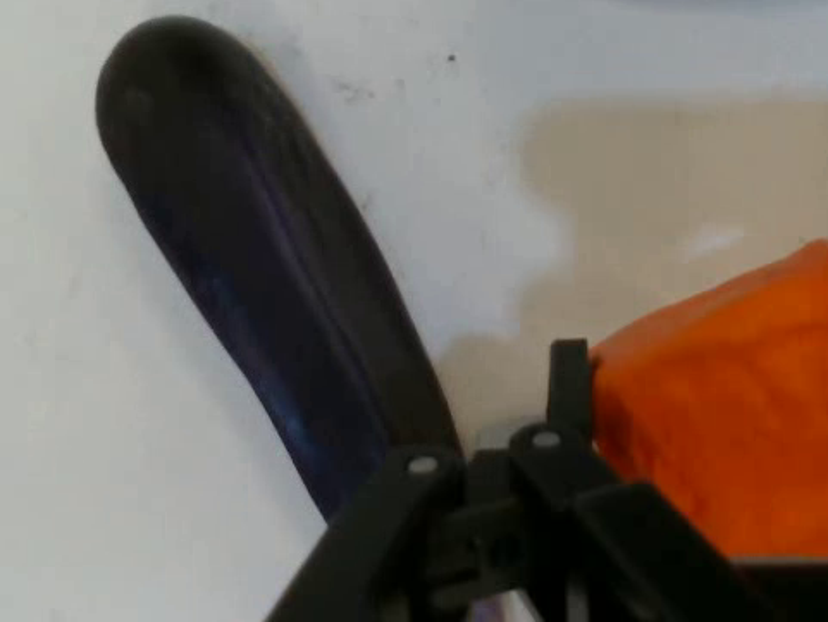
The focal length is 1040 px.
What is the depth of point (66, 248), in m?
0.30
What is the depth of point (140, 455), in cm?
29.9
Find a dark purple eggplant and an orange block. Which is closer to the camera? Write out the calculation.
Dark purple eggplant: at (253, 221), depth ≈ 24.3 cm
Orange block: at (754, 397), depth ≈ 16.5 cm
Comparison: 16.5 < 24.3
Answer: orange block
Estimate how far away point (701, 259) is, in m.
0.25
